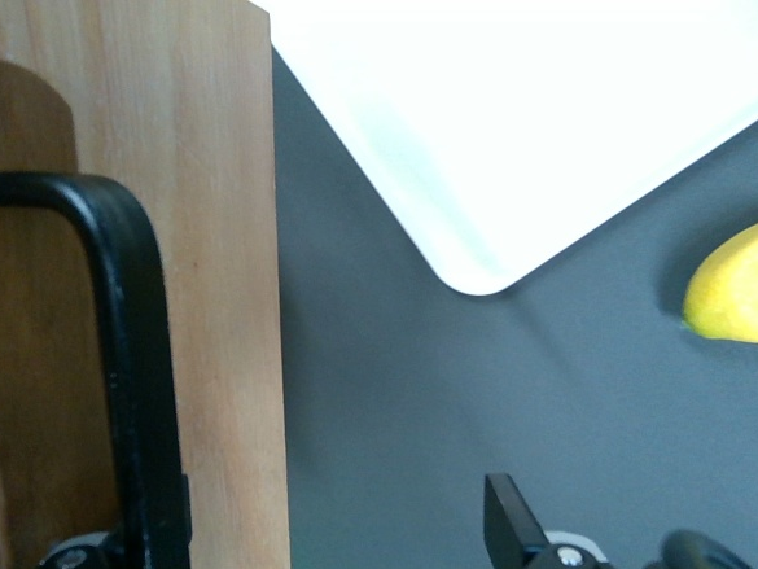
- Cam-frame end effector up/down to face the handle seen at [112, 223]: Up
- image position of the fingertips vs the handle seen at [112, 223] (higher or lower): Lower
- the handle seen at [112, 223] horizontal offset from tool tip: 3.7 centimetres left
